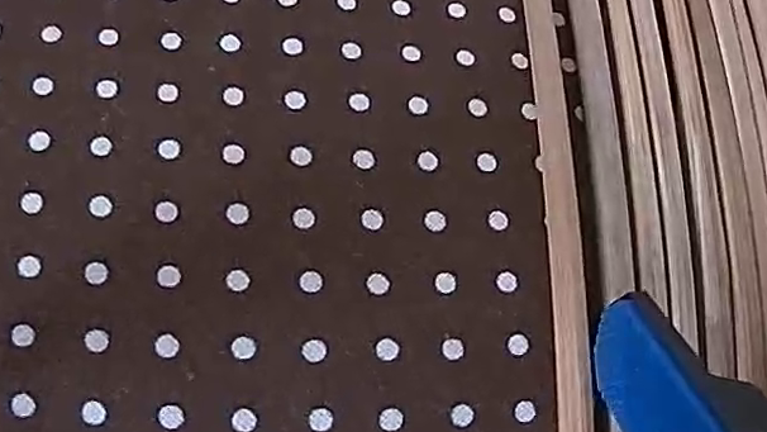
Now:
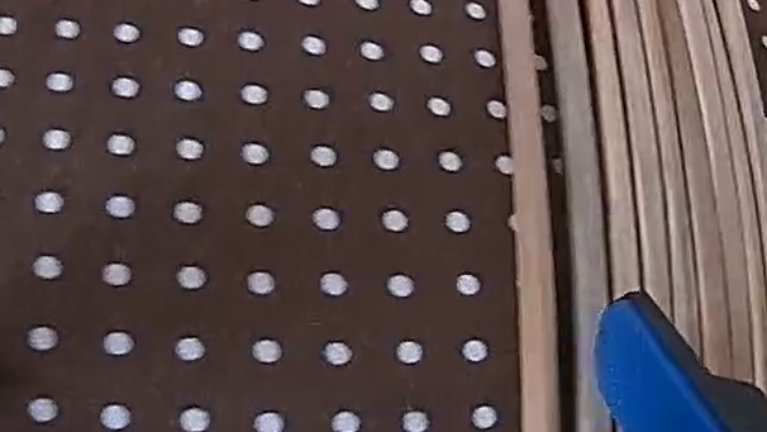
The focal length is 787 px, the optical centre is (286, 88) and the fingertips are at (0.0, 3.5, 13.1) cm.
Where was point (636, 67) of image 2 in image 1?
[649, 23]
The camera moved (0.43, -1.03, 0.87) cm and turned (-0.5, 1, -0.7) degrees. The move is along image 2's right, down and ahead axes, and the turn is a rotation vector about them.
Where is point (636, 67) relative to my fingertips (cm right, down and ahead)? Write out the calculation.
Match in image 1: (649, 23)
Lens distortion: too large to triangulate
Depth by eye ≈ 15.2 cm
Right of the camera ≈ 7.3 cm
Down from the camera ≈ -0.4 cm
From the fingertips = (right, down, depth) - fingertips = (7.3, -0.4, 15.2) - (0.0, 3.5, 13.1) = (7.3, -3.9, 2.1) cm
Is that point where the fingertips would close? no
